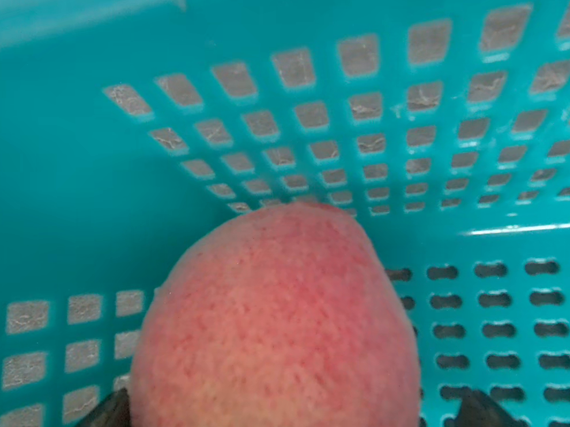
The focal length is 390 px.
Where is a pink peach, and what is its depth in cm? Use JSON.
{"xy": [275, 368], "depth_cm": 7.1}
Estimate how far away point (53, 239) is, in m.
0.09
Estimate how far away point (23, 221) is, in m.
0.09
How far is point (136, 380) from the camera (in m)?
0.08
